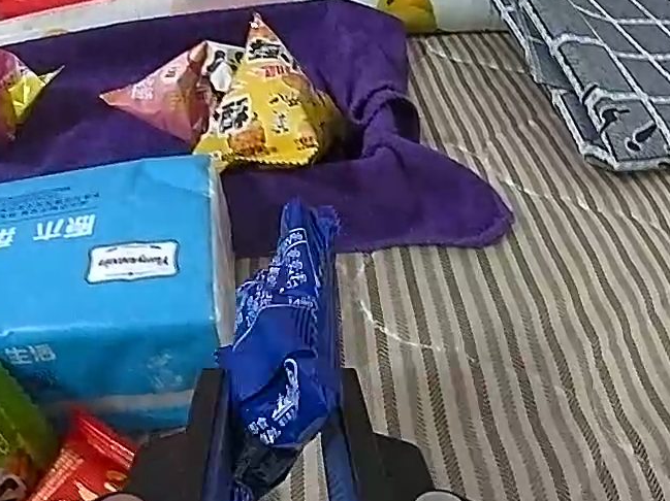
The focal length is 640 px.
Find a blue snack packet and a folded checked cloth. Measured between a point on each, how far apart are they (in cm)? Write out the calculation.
Blue snack packet: at (286, 326), depth: about 10.7 cm
Folded checked cloth: at (647, 27), depth: about 34.5 cm
Offset in the image plane: about 28.0 cm
Depth offset = 34.5 - 10.7 = 23.8 cm
Total distance = sqrt(offset in the image plane^2 + depth offset^2) = sqrt(28.0^2 + 23.8^2) = 36.7 cm
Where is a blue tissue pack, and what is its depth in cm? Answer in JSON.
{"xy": [38, 285], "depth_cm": 18.1}
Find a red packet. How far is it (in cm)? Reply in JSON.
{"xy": [64, 486], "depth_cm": 15.9}
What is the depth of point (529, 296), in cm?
23.3
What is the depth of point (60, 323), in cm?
17.1
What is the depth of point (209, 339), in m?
0.17
